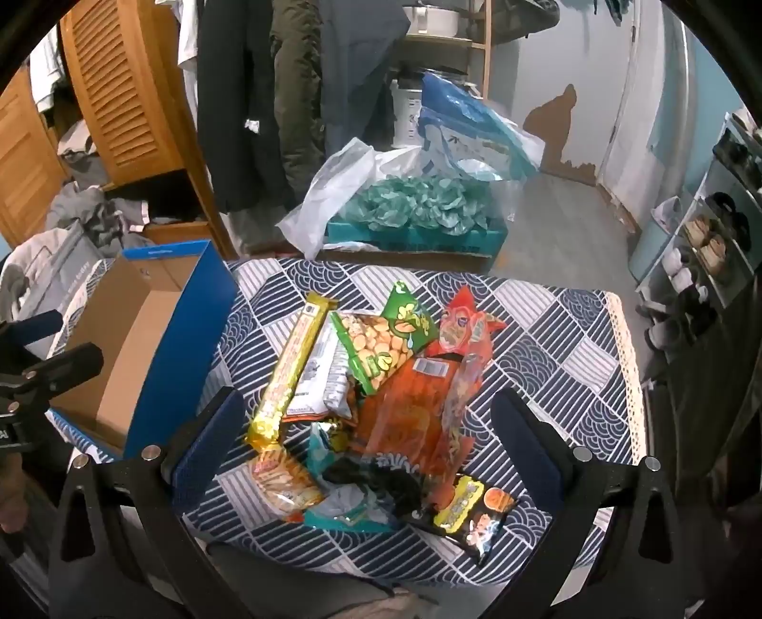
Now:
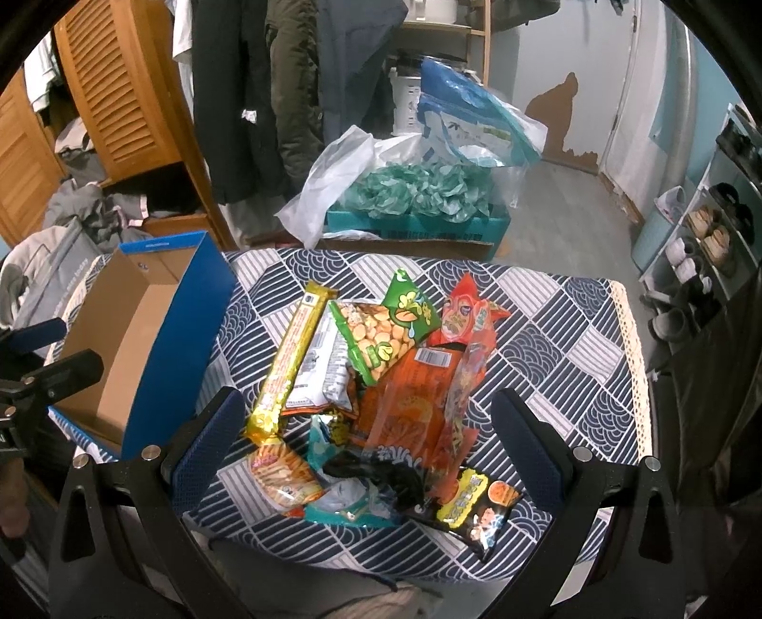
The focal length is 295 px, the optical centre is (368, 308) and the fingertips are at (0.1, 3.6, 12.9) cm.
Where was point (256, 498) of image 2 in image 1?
[256, 503]
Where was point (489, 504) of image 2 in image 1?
[485, 510]
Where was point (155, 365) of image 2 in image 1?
[157, 371]
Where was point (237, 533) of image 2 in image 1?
[236, 537]
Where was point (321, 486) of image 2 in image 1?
[321, 491]
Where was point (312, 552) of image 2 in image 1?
[311, 556]
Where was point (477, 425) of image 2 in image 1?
[473, 433]
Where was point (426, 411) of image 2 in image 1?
[424, 419]
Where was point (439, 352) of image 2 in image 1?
[437, 362]
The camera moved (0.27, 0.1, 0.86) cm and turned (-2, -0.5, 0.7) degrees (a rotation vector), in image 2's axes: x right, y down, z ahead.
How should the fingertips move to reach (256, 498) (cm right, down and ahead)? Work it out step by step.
Same point in image 1: (256, 503)
Lens distortion: too large to triangulate
Depth ≈ 25.1 cm
Right of the camera ≈ -12.1 cm
Down from the camera ≈ 20.5 cm
Offset = (right, down, depth) - fingertips = (-12.1, 20.5, 25.1) - (0.1, 3.6, 12.9) = (-12.2, 16.9, 12.2) cm
Between the fingers? no
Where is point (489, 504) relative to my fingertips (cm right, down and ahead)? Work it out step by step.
Same point in image 1: (485, 510)
Lens distortion: too large to triangulate
Depth ≈ 22.0 cm
Right of the camera ≈ 11.6 cm
Down from the camera ≈ 18.9 cm
Offset = (right, down, depth) - fingertips = (11.6, 18.9, 22.0) - (0.1, 3.6, 12.9) = (11.5, 15.3, 9.1) cm
Between the fingers? no
